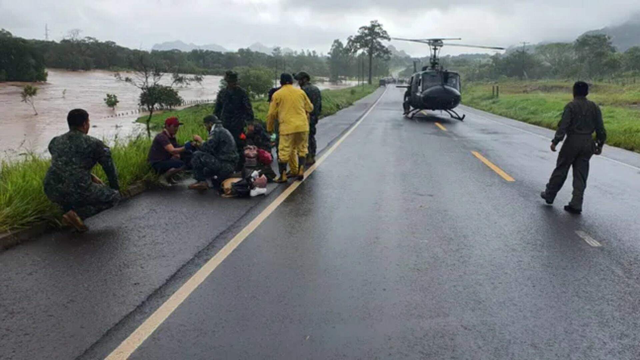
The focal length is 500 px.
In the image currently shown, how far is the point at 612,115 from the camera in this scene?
24719mm

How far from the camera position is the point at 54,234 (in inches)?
231

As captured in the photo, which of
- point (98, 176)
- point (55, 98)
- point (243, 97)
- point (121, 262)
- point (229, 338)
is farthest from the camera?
point (55, 98)

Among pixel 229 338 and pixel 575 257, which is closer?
pixel 229 338

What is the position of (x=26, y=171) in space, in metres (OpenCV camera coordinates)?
(-4.38, -0.12, 7.43)

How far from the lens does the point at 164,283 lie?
14.2ft

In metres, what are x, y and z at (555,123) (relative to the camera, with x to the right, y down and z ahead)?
(11.05, -2.67, 23.38)

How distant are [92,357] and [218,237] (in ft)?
8.61

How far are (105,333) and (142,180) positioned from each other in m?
5.30

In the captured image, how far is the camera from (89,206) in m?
6.00

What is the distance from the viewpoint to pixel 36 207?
6.00 metres

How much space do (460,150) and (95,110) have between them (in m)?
47.6

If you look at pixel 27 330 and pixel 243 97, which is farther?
pixel 243 97

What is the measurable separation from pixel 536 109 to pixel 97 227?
30.0 m

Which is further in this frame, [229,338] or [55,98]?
[55,98]

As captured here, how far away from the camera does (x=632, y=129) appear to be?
18797 millimetres

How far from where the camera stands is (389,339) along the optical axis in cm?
339

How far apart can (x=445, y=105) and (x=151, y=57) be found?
13137 mm

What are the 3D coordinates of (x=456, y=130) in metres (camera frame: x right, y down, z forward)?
(5.35, -1.95, 19.55)

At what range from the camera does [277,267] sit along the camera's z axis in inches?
188

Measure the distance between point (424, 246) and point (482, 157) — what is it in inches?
305

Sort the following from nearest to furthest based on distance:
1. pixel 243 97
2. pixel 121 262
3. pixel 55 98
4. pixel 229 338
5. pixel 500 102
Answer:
1. pixel 229 338
2. pixel 121 262
3. pixel 243 97
4. pixel 500 102
5. pixel 55 98

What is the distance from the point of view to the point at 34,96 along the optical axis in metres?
57.4
